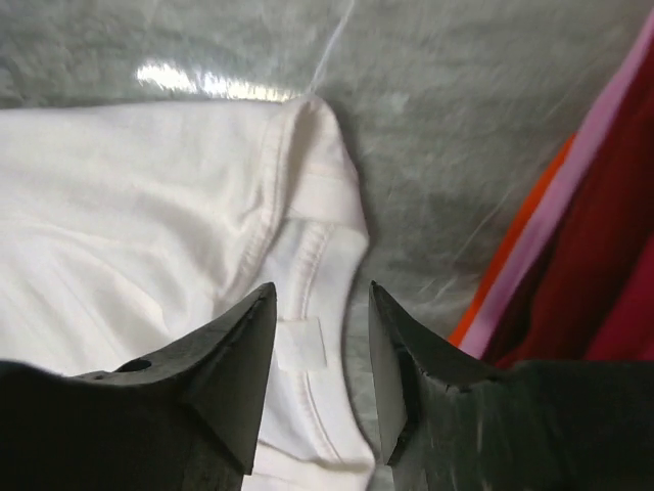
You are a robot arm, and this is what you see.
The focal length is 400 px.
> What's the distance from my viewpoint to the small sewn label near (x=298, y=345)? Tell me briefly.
It's 20.3 centimeters away.
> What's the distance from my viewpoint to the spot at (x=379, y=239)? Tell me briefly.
It's 18.8 centimeters away.
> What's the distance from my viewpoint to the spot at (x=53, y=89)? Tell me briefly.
It's 19.0 centimeters away.
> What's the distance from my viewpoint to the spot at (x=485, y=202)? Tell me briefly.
It's 17.5 centimeters away.
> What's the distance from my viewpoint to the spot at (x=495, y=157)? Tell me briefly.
It's 16.9 centimeters away.
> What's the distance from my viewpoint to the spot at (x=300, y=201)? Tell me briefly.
It's 17.8 centimeters away.
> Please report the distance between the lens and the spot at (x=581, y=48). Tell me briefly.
Depth: 15.3 centimeters.
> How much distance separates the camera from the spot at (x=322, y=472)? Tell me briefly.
Close to 23.5 centimeters.
